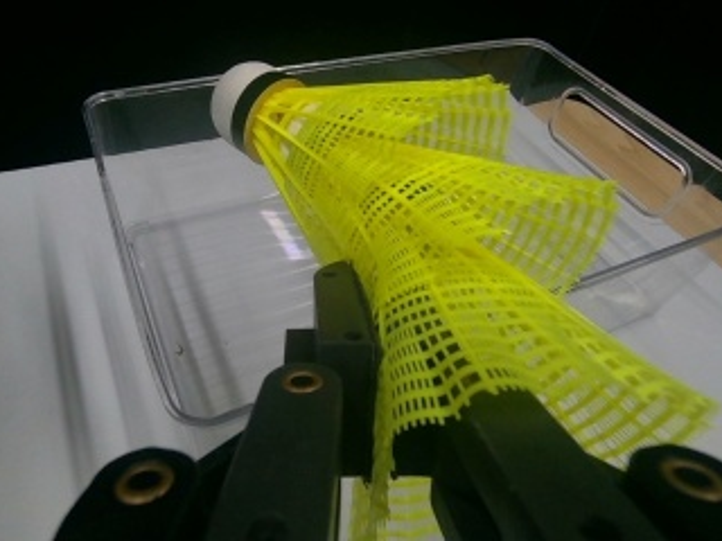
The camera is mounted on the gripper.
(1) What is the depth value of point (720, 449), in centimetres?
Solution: 22.9 cm.
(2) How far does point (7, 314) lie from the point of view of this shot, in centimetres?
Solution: 20.6 cm.
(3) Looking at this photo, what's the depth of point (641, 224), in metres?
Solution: 0.332 m.
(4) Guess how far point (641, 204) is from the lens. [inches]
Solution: 14.0 in.
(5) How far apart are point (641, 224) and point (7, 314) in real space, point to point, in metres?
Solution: 0.366 m.
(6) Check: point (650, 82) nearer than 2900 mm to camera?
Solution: Yes.
